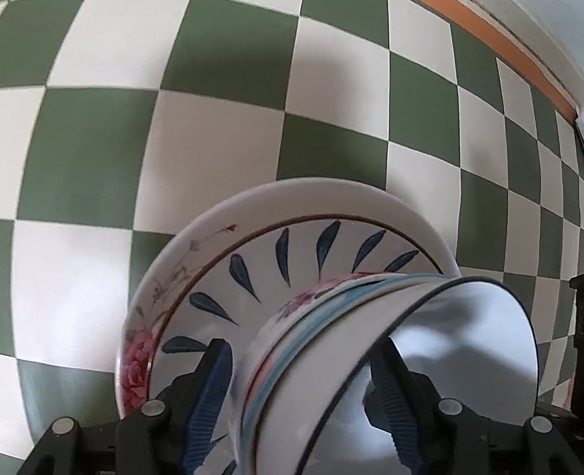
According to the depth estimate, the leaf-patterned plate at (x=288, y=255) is 5.6 in from the camera.
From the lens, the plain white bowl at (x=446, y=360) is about 4.6 in away.
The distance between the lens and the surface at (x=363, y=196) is 5.7 in.
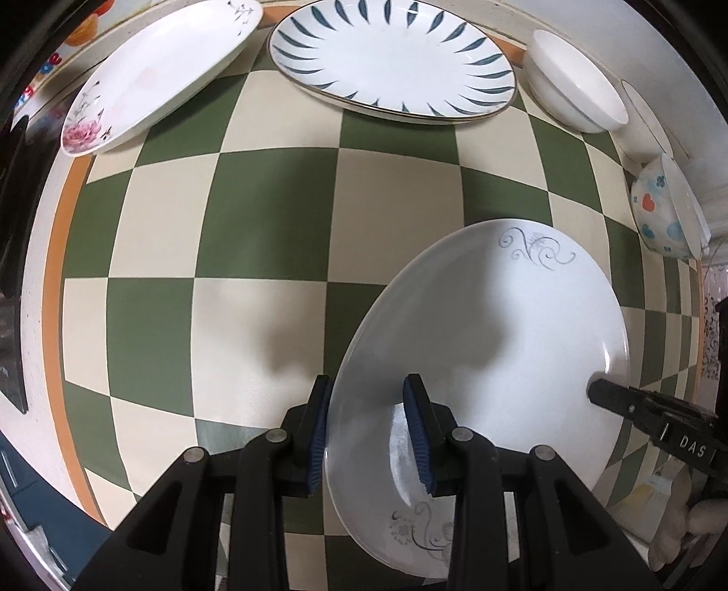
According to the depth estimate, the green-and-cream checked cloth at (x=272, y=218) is 4.4 in from the camera.
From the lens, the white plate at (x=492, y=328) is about 5.1 in away.
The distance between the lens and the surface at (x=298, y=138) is 4.4 in.
